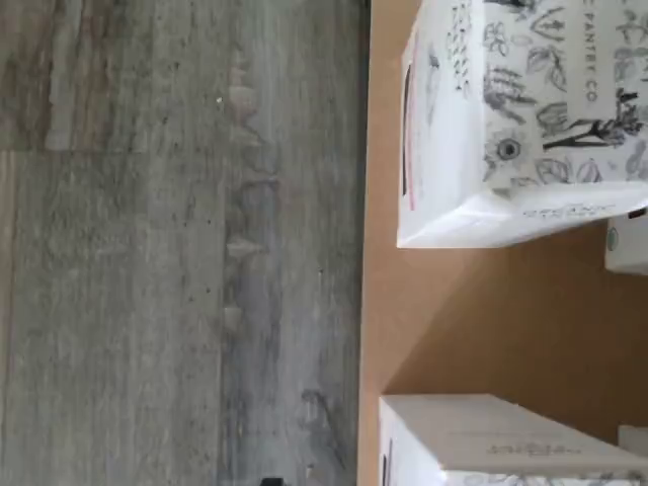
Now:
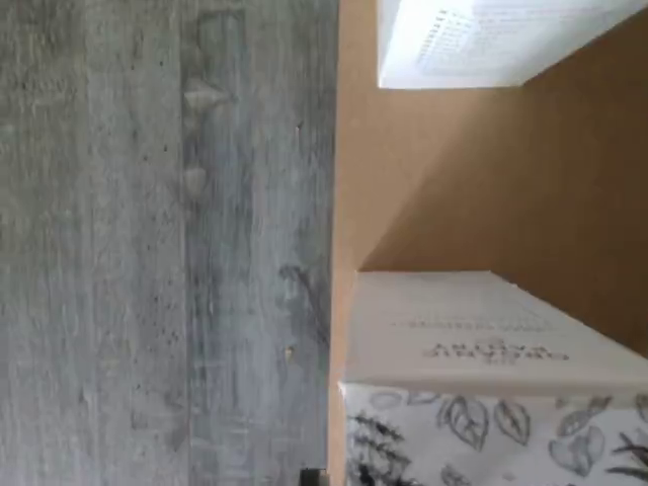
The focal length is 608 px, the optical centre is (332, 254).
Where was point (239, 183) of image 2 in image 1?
[269, 319]
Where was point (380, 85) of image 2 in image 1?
[398, 246]
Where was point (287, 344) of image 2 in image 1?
[307, 462]
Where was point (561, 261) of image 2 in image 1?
[545, 386]
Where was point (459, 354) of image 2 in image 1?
[510, 451]
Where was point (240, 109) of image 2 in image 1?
[272, 259]
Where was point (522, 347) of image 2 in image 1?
[549, 446]
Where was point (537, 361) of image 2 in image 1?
[562, 454]
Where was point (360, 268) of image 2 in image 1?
[383, 391]
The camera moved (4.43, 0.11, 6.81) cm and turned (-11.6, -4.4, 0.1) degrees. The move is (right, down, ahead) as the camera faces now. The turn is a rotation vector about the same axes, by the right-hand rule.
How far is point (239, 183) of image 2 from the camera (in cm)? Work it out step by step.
In image 1: (269, 319)
Lens distortion: small
With the camera's turn undone = (269, 319) rotated by (11.6, 4.4, -0.1) degrees = (316, 195)
Disparity in x = 316 - 239 = 77 px
Pixels from centre = 316 - 332 = -16 px
Depth = (focal length * move right - pixels from centre * move ahead) / disparity = (608 * 4.43 - (-16) * 6.81) / 77 = (2693.44 - (-108.96)) / 77 = 2802.4 / 77 = 36.4 cm
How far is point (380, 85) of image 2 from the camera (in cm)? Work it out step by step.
In image 1: (398, 246)
Lens distortion: small
With the camera's turn undone = (398, 246) rotated by (11.6, 4.4, -0.1) degrees = (448, 120)
Disparity in x = 448 - 380 = 68 px
Pixels from centre = 448 - 332 = 116 px
Depth = (focal length * move right - pixels from centre * move ahead) / disparity = (608 * 4.43 - 116 * 6.81) / 68 = (2693.44 - 789.96) / 68 = 1903.48 / 68 = 28.0 cm
